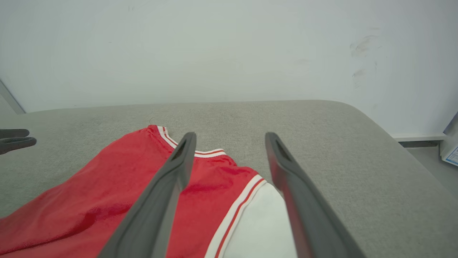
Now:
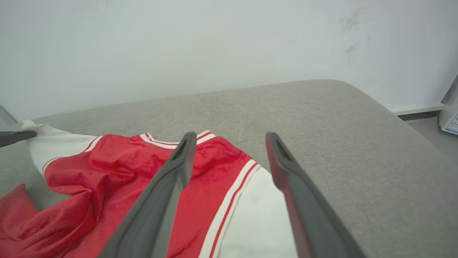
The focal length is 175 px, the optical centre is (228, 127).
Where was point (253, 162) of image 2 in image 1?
[259, 177]
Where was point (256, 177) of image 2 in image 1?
[261, 192]
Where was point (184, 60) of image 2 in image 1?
[196, 69]
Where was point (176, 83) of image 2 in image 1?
[185, 90]
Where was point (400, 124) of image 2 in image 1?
[403, 152]
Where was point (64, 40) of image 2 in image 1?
[83, 38]
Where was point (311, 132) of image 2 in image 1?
[316, 152]
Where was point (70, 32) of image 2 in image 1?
[89, 31]
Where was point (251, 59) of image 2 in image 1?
[261, 74]
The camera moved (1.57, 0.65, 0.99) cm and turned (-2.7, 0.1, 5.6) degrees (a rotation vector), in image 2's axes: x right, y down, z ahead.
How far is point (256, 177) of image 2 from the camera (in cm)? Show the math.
Same point in image 1: (261, 192)
Lens distortion: small
With the camera's turn undone = (261, 192) rotated by (2.7, -0.1, -5.6) degrees = (266, 179)
Parallax in x = 266 - 256 = 10 px
Pixels from centre = 266 - 228 = 38 px
Depth = (focal length * move right - pixels from centre * move ahead) / parallax = (175 * 1.57 - 38 * 0.99) / 10 = (274.75 - 37.62) / 10 = 237.13 / 10 = 23.7 cm
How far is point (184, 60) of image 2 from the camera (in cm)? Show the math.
Same point in image 1: (196, 69)
Lens distortion: small
With the camera's turn undone = (196, 69) rotated by (2.7, -0.1, -5.6) degrees = (189, 63)
Parallax in x = 189 - 184 = 5 px, too small to triangulate
Estimated depth: about 59.1 cm
